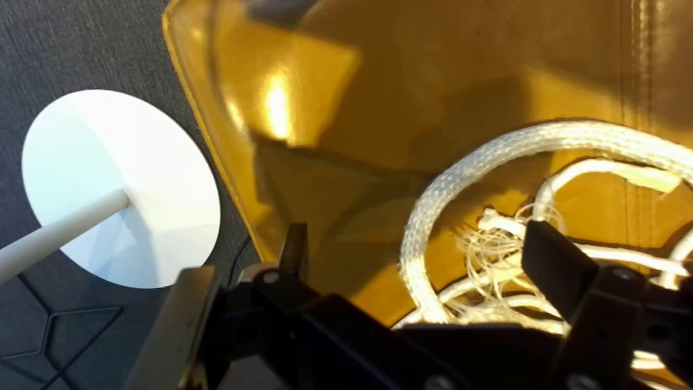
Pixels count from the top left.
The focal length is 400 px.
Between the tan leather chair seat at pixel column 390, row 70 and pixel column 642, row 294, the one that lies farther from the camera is the tan leather chair seat at pixel column 390, row 70.
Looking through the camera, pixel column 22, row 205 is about 1165 millimetres away.
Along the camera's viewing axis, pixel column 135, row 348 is 1300 millimetres out.
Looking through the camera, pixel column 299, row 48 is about 207 millimetres away.
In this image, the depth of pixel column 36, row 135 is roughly 1056 millimetres.
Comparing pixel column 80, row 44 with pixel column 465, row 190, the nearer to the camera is pixel column 465, row 190.
